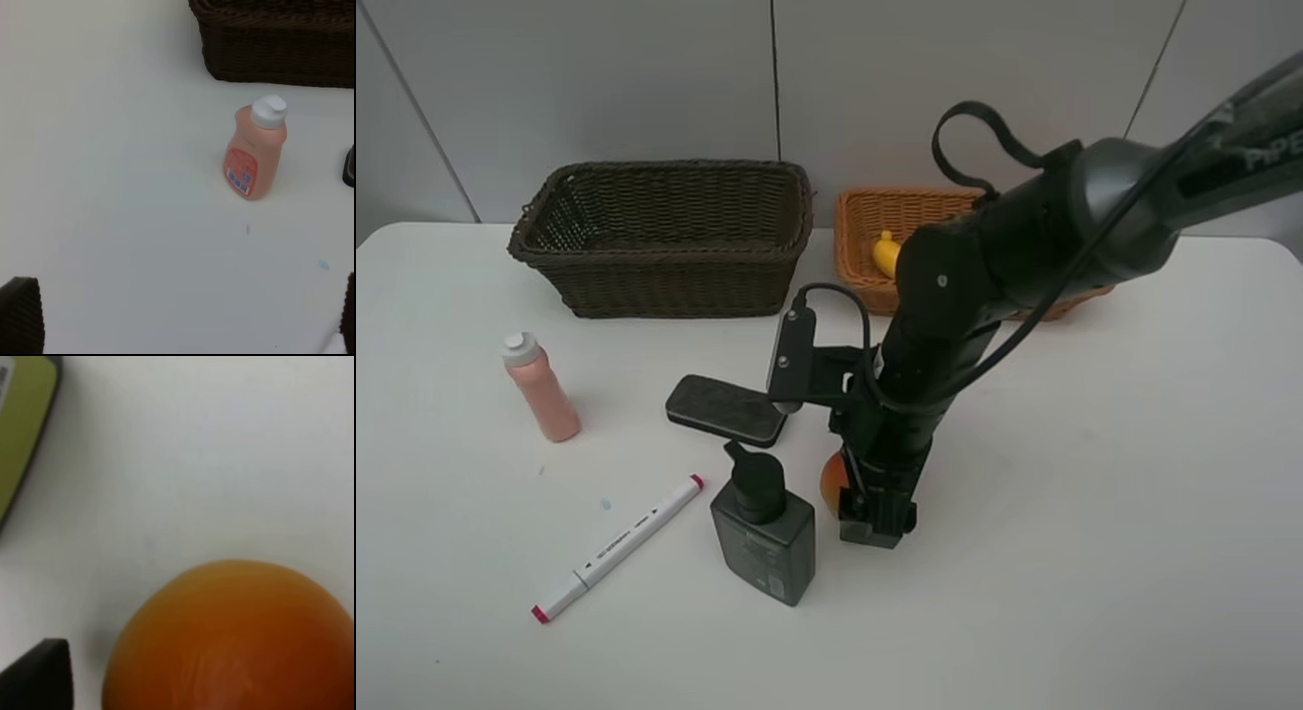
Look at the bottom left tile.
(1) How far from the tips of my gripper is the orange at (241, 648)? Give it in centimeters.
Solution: 3.0 cm away.
